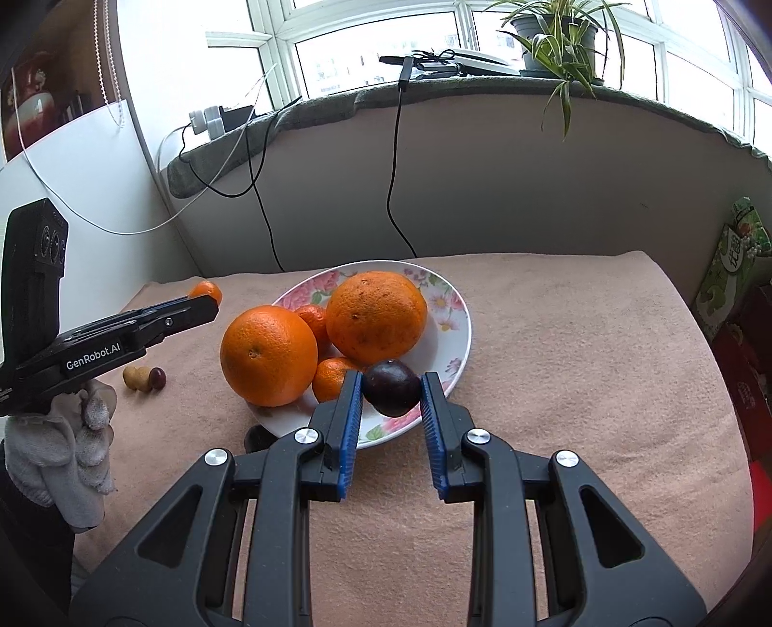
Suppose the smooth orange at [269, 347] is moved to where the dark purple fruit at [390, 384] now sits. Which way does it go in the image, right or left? right
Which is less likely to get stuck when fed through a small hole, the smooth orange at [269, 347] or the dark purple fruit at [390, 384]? the dark purple fruit
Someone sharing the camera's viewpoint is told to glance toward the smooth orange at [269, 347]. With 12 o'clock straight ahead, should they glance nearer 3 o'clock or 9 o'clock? 9 o'clock
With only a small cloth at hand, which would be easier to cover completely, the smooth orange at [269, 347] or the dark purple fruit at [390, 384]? the dark purple fruit
